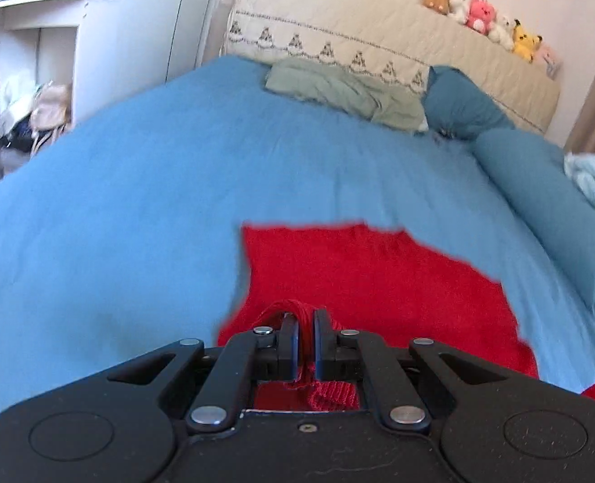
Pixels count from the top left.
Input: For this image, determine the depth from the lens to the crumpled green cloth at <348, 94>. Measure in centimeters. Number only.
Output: 116.1
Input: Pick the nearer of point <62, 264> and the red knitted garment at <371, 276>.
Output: point <62, 264>
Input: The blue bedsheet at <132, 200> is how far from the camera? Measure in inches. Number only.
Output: 17.8
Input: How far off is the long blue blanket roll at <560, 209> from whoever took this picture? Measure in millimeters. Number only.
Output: 690
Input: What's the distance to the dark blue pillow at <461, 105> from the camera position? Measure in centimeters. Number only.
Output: 131.8
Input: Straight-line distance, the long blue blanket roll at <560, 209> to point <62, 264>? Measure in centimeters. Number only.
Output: 104.2
